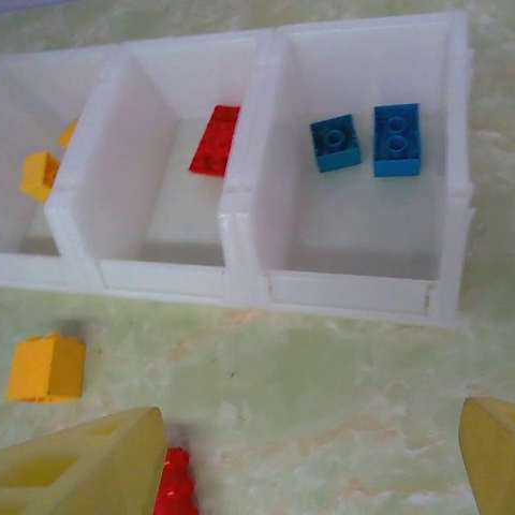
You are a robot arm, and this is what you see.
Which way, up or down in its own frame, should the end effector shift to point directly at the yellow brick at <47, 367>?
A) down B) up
A
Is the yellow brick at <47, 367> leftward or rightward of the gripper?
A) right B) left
B
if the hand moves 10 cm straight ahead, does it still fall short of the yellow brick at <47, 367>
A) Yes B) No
A
